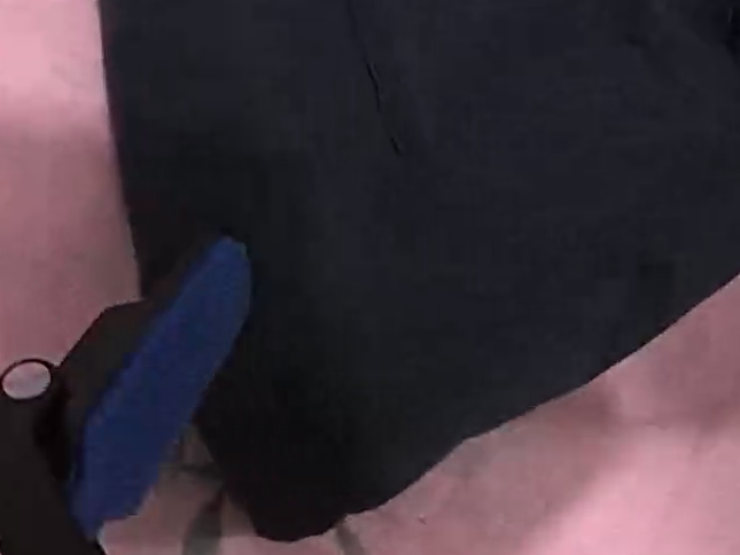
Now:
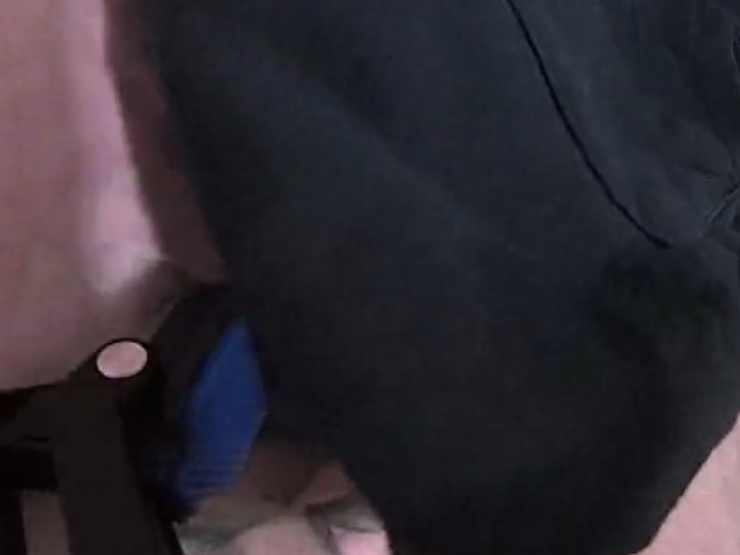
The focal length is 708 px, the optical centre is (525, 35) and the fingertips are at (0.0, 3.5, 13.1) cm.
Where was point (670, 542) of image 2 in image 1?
[704, 501]
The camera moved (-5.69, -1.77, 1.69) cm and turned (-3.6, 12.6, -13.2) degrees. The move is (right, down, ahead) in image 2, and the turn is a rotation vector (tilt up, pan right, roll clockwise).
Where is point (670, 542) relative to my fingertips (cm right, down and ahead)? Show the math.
In image 1: (704, 501)
Lens distortion: too large to triangulate
Depth ≈ 15.6 cm
Right of the camera ≈ 4.0 cm
Down from the camera ≈ 14.1 cm
From the fingertips = (right, down, depth) - fingertips = (4.0, 14.1, 15.6) - (0.0, 3.5, 13.1) = (4.0, 10.6, 2.5) cm
Is that point where the fingertips would close? no
